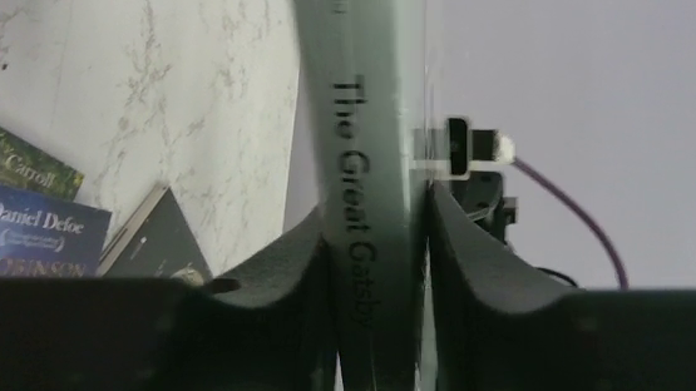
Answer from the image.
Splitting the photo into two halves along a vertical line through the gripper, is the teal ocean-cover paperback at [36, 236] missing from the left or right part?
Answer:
right
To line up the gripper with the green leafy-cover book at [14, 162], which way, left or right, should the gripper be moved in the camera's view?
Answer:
left
